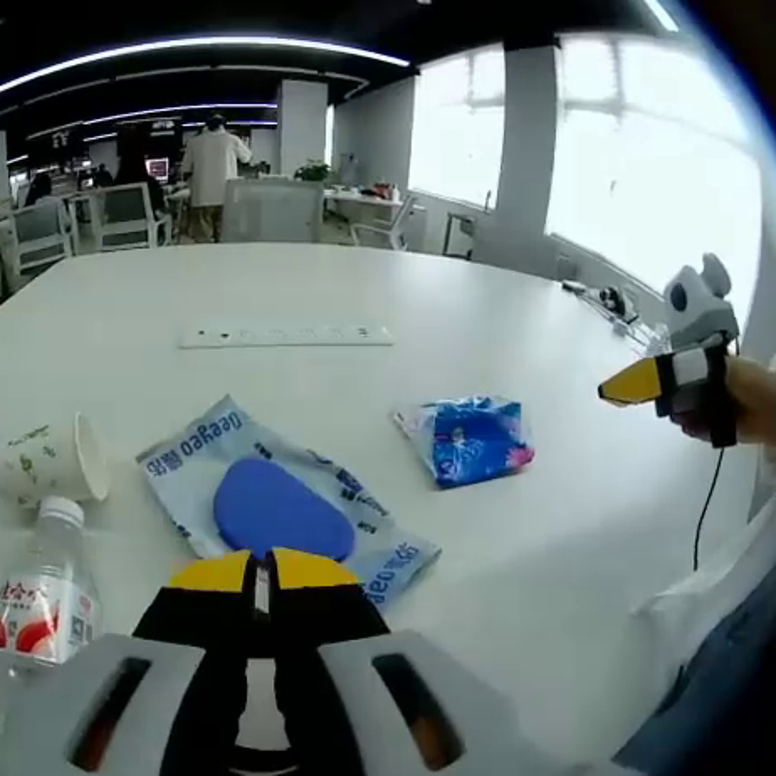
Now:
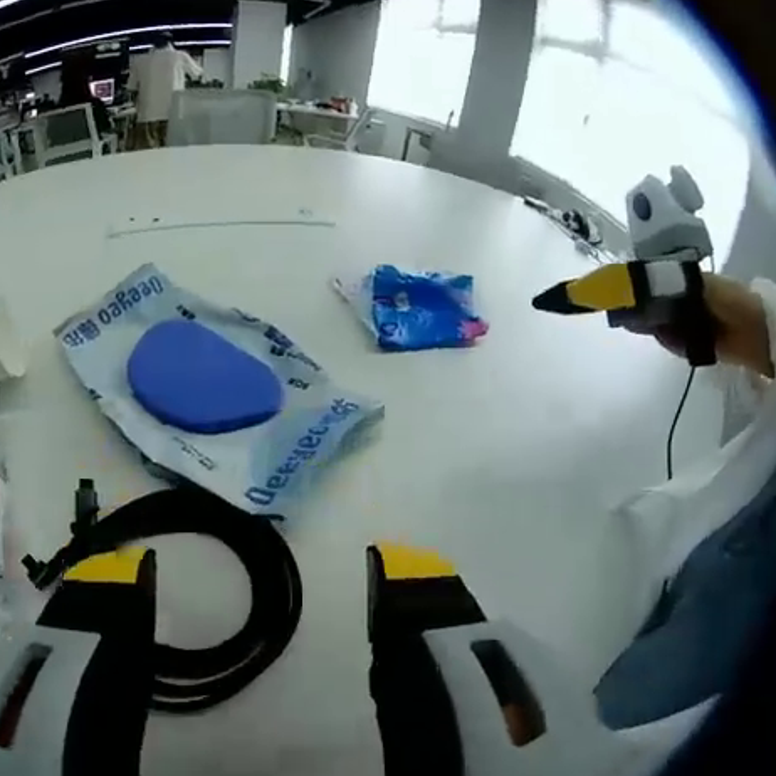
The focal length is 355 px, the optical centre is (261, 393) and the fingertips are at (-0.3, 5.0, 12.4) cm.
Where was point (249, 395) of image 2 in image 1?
[324, 540]
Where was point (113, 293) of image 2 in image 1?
[194, 425]
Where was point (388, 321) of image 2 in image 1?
[445, 458]
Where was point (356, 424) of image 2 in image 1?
[418, 569]
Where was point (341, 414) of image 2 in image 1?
[405, 558]
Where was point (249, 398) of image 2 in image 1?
[324, 543]
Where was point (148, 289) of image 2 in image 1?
[228, 425]
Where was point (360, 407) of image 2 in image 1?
[420, 551]
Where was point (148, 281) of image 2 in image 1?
[228, 417]
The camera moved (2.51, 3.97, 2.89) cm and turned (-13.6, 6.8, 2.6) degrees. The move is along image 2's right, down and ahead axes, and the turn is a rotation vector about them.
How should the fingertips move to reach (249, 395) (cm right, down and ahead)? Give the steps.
In image 1: (324, 540)
Lens distortion: too large to triangulate
Depth by eye ~ 21.0 cm
Right of the camera = (x - centre x) * depth / focal length = (249 - 261) * 21.0 / 355 = -0.7 cm
Down from the camera = (y - centre y) * depth / focal length = (395 - 393) * 21.0 / 355 = 0.1 cm
From the fingertips = (right, down, depth) - fingertips = (-0.7, 0.1, 21.0) - (-0.3, 5.0, 12.4) = (-0.4, -4.9, 8.6) cm
Is that point where the fingertips would close? no
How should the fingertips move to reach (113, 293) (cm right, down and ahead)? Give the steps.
In image 1: (194, 425)
Lens distortion: too large to triangulate
Depth by eye ~ 24.7 cm
Right of the camera ~ -11.4 cm
Down from the camera ~ -7.7 cm
From the fingertips = (right, down, depth) - fingertips = (-11.4, -7.7, 24.7) - (-0.3, 5.0, 12.4) = (-11.1, -12.7, 12.3) cm
Is that point where the fingertips would close? no
